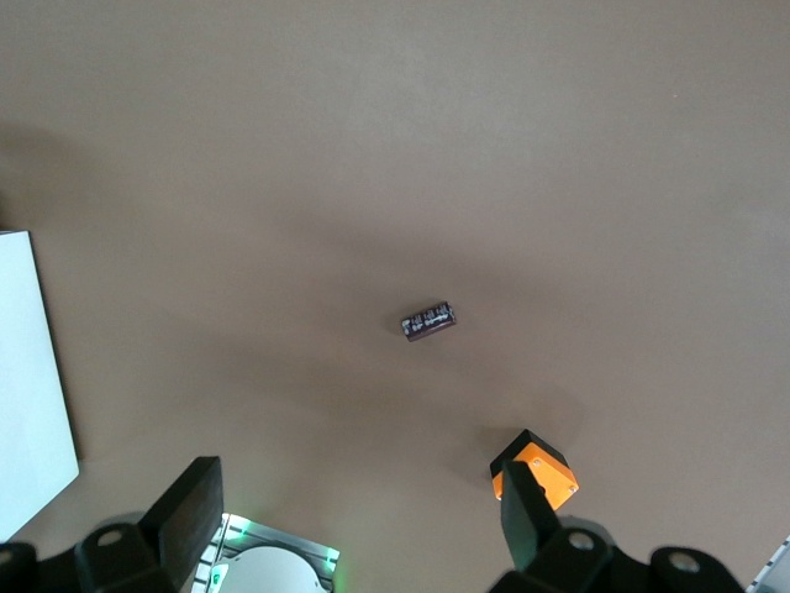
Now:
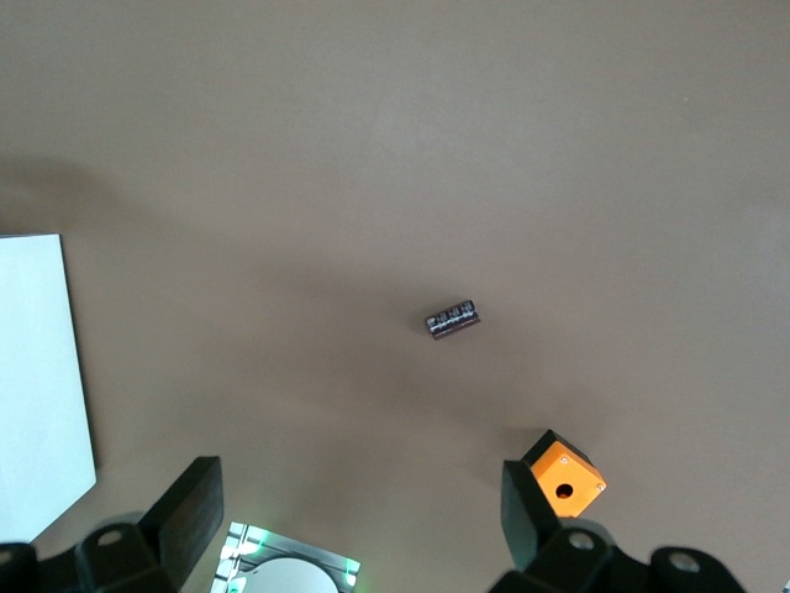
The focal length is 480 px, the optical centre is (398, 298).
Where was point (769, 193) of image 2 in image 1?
[758, 196]
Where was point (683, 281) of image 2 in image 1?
[665, 284]
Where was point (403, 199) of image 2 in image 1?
[377, 198]
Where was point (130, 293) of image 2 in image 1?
[104, 290]
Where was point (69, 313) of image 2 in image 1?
[44, 310]
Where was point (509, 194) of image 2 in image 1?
[487, 194]
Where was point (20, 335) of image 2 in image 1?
out of view
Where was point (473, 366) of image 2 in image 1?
[449, 366]
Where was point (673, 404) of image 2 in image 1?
[650, 407]
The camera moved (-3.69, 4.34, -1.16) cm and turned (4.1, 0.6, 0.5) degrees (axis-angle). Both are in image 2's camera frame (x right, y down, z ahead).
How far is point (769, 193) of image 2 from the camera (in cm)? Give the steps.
In image 1: (758, 196)
Lens distortion: small
Corrected for the turn = (758, 196) rotated by (-4.1, -0.6, -0.5) degrees = (745, 229)
Disparity in y = 229 − 193 = 36 px
Pixels from centre = 229 − 298 = -69 px
Depth = (focal length × move down − pixels from centre × move ahead) ÷ disparity = (480 × 4.34 − (-69) × (-1.16)) ÷ 36 = (2083.2 − 80.04) ÷ 36 = 2003.16 ÷ 36 = 55.6 cm
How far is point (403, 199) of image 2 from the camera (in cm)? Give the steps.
In image 1: (377, 198)
Lens distortion: small
Corrected for the turn = (377, 198) rotated by (-4.1, -0.6, -0.5) degrees = (372, 234)
Disparity in y = 234 − 199 = 35 px
Pixels from centre = 234 − 298 = -64 px
Depth = (focal length × move down − pixels from centre × move ahead) ÷ disparity = (480 × 4.34 − (-64) × (-1.16)) ÷ 35 = (2083.2 − 74.24) ÷ 35 = 2008.96 ÷ 35 = 57.4 cm
